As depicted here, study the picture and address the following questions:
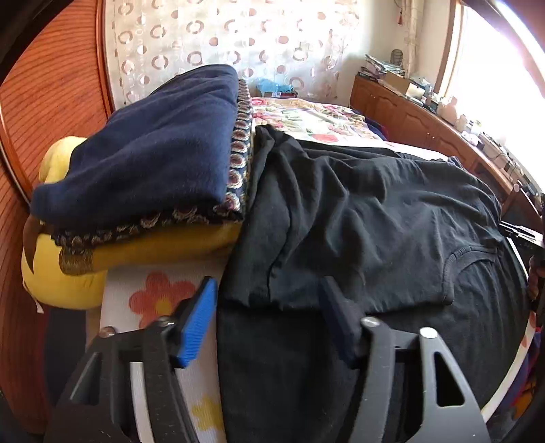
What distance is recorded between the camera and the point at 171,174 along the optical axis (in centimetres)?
9.9

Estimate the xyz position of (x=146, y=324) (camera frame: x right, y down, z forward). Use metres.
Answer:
(-0.084, 0.066, 0.119)

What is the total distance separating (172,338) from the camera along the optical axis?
6.7cm

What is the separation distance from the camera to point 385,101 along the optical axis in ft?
4.48

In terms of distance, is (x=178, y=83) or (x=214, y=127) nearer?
(x=214, y=127)

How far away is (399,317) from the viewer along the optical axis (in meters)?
0.13

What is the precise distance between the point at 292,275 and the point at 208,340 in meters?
0.07

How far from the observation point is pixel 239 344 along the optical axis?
0.11 m

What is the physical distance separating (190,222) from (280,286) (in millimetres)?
67

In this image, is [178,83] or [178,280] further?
[178,83]

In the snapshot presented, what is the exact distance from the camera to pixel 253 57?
52.90 inches

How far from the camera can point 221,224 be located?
12.4 centimetres

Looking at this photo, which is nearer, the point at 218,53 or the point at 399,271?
the point at 399,271

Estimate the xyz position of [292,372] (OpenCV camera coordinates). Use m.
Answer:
(0.015, 0.083, 0.103)

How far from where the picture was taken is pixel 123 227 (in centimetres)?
10.8

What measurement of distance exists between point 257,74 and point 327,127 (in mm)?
1078

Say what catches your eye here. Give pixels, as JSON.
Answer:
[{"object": "black T-shirt", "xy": [367, 218]}, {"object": "wooden wardrobe", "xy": [50, 102]}]

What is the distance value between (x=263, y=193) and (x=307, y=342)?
102 millimetres
